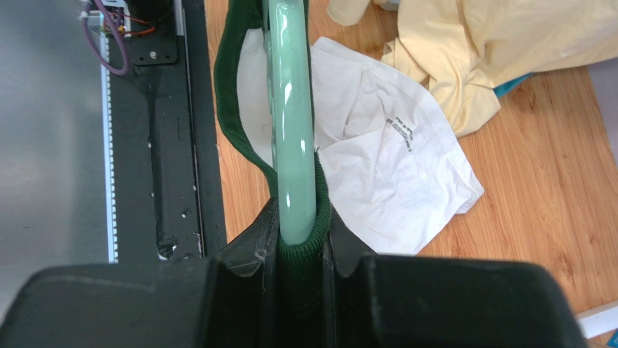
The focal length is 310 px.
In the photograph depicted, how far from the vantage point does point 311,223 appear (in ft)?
0.334

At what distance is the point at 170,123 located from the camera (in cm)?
48.8

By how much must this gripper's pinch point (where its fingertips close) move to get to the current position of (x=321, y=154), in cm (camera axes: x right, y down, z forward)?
(2.5, -4.3, 30.8)

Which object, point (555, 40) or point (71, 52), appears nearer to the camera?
point (555, 40)

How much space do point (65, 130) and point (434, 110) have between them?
56.6 cm

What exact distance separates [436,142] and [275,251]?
1.573 ft

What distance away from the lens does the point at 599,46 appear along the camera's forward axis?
40.9cm

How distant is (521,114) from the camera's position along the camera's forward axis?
0.563 meters

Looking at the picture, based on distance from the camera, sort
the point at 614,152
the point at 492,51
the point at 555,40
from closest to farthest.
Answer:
the point at 555,40 < the point at 492,51 < the point at 614,152

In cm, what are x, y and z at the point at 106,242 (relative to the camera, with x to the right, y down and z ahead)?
(-28.8, 10.1, 44.8)

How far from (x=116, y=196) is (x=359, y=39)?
47.4 centimetres

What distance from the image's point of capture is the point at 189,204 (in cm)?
47.3

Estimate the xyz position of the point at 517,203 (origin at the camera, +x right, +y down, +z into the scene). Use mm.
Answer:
(367, 53, 533)

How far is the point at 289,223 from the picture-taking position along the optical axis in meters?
0.100

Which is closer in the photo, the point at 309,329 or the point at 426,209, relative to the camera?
the point at 309,329

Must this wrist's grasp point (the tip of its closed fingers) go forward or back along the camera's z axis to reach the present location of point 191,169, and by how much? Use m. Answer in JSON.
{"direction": "forward", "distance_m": 0.333}

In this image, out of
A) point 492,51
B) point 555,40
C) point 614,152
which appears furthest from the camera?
point 614,152

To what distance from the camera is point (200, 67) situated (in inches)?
20.26

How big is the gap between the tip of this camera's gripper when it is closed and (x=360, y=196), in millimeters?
349

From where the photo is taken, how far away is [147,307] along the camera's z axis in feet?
0.103

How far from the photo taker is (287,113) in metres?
0.100

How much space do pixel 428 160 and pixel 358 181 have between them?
124mm

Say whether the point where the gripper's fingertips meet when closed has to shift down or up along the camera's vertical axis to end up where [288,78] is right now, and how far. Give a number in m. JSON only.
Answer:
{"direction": "up", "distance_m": 0.048}

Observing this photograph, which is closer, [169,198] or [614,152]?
[169,198]

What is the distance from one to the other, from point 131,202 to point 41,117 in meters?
0.190

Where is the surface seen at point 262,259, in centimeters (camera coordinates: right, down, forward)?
(-1.1, 2.2, 7.9)

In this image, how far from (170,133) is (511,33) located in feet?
1.696
